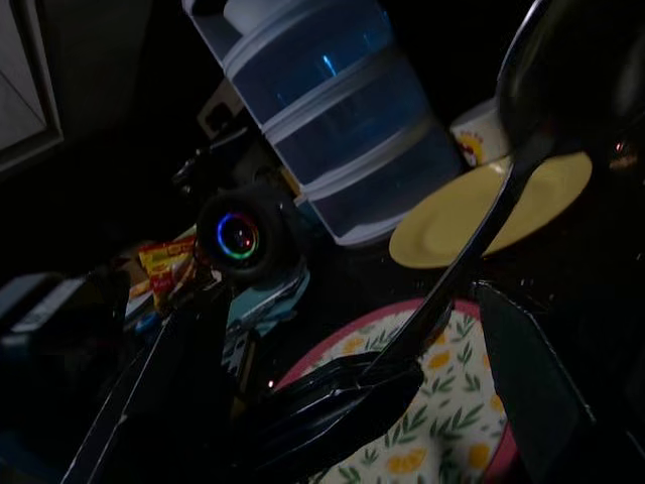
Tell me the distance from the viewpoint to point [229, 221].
24.5in.

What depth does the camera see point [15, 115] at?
39.5in.

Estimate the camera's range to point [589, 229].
12.9in.

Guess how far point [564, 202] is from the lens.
13.3in.

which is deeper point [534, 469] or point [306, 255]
Point [306, 255].

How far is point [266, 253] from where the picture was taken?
24.5in.

